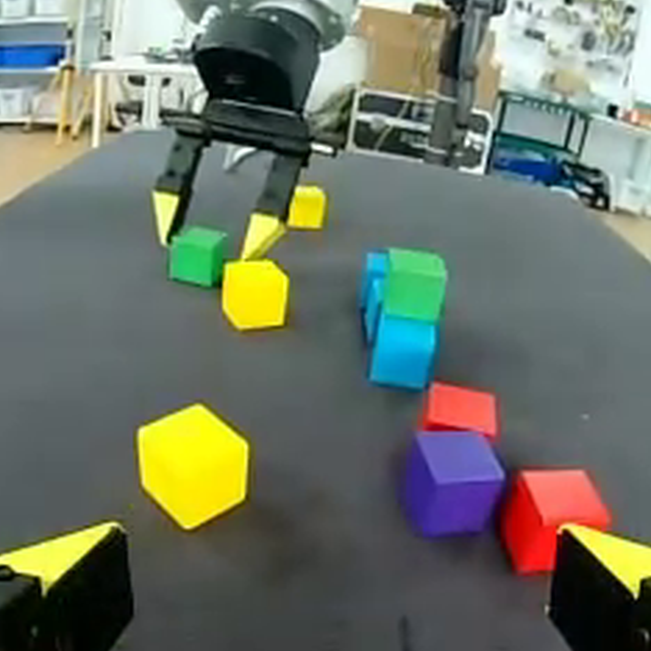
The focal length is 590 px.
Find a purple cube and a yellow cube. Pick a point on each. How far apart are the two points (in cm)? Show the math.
Purple cube: pixel (452, 488), depth ≈ 21.0 cm
Yellow cube: pixel (193, 457), depth ≈ 19.7 cm
Gap across the image ≈ 9.3 cm
Depth gap = 21.0 − 19.7 = 1.3 cm
Total distance = √(gap across the image² + depth gap²) = √(9.3² + 1.3²) = 9.4 cm
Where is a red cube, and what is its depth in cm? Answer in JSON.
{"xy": [546, 499], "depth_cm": 20.7}
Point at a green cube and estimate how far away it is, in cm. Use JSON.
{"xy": [198, 248], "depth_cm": 37.1}
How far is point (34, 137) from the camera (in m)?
3.805
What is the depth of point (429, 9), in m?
3.963
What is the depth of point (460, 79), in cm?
258.1
